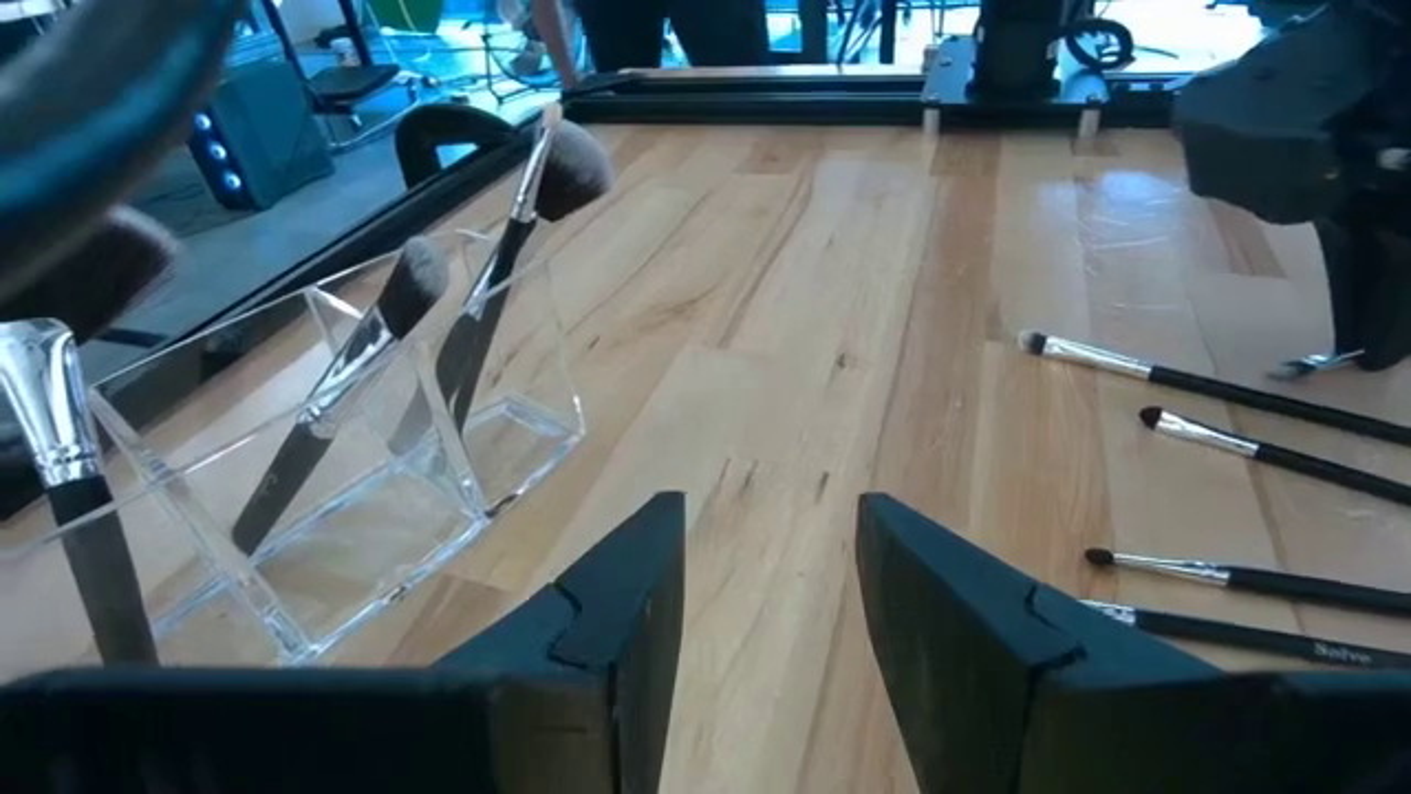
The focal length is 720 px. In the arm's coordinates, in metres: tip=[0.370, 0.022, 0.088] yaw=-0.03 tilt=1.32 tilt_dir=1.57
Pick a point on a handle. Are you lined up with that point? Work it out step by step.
Handle: at (1306, 587)
Spot straight below the gripper: below the image
Gap right in the image ≈ 0.147 m
Gap up in the image ≈ 0.056 m
Image right, in the arm's axes = (cos(yaw), sin(yaw)) = (cos(-0.03), sin(-0.03)) = (1.000, -0.030)
Image up, in the arm's axes = (-sin(yaw), cos(yaw)) = (0.030, 1.000)
Move = gap right × image right + gap up × image up = 0.147 × (1.000, -0.030) + 0.056 × (0.030, 1.000) = (0.149, 0.052) m
Target = tip + move = (0.370, 0.022) + (0.149, 0.052) = (0.519, 0.074) m
Distance to move = √(0.149² + 0.052²) = 0.158 m
Lined up (within 0.02 m)? 0.158 ≥ 0.02, so no
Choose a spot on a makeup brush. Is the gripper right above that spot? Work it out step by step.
Makeup brush: at (1169, 422)
Spot straight below the gripper: below the image
Gap right in the image ≈ 0.148 m
Gap up in the image ≈ 0.132 m
Image right, in the arm's axes = (cos(yaw), sin(yaw)) = (cos(-0.03), sin(-0.03)) = (1.000, -0.030)
Image up, in the arm's axes = (-sin(yaw), cos(yaw)) = (0.030, 1.000)
Move = gap right × image right + gap up × image up = 0.148 × (1.000, -0.030) + 0.132 × (0.030, 1.000) = (0.152, 0.128) m
Target = tip + move = (0.370, 0.022) + (0.152, 0.128) = (0.522, 0.150) m
Distance to move = √(0.152² + 0.128²) = 0.199 m
Lined up (within 0.02 m)? 0.199 ≥ 0.02, so no
